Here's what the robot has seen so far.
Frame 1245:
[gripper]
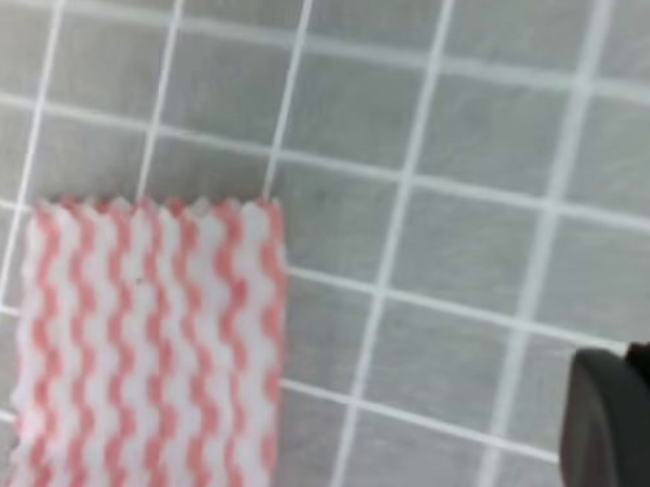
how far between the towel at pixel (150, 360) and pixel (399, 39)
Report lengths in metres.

0.144 meters.

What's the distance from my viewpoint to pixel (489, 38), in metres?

0.263 meters.

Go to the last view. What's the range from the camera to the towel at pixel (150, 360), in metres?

0.289 meters.

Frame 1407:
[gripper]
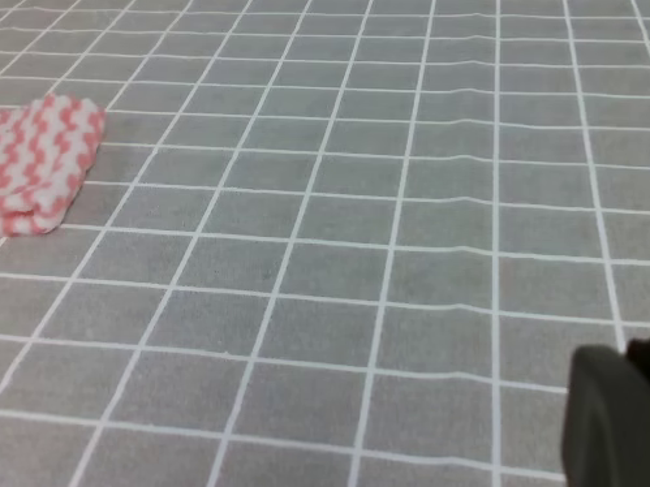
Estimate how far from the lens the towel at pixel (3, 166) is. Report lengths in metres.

0.422 meters.

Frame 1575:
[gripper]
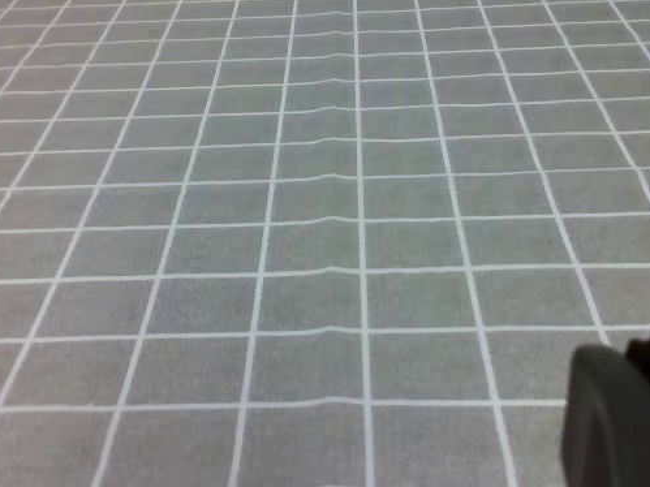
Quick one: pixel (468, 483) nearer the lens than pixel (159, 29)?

Yes.

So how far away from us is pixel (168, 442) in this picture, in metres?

0.286 meters.

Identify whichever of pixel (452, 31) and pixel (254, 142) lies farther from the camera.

Pixel (452, 31).

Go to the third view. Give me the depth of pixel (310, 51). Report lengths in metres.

0.556 meters.

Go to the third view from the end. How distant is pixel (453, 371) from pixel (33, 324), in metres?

0.159 meters.

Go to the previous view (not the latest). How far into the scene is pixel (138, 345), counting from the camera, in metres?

0.323 meters.

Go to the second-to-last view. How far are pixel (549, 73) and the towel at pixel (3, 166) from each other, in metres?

0.326 meters.

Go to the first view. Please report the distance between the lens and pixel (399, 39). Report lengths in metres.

0.271 meters.

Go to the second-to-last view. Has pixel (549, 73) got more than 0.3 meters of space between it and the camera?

Yes.

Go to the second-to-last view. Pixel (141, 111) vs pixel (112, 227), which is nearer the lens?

Pixel (112, 227).

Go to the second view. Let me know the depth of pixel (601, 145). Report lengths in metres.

0.426 meters.

